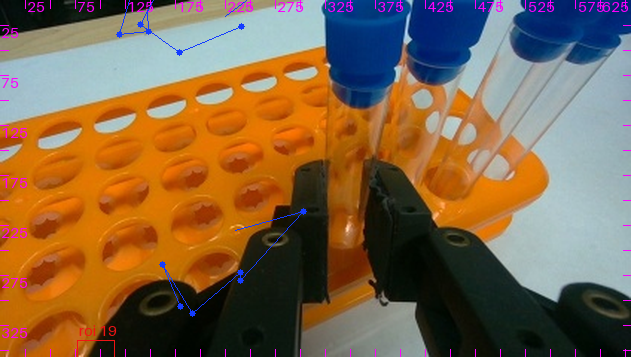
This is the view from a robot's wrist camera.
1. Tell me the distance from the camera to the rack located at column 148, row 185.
12.3 centimetres
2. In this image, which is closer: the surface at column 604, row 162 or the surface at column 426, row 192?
the surface at column 426, row 192
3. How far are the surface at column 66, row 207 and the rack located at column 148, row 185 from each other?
3.0 centimetres
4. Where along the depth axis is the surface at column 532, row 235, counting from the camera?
16.2 centimetres
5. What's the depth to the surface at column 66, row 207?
11.9 centimetres
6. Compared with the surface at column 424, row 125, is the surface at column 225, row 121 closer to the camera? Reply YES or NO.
NO
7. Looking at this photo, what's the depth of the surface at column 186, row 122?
14.2 centimetres
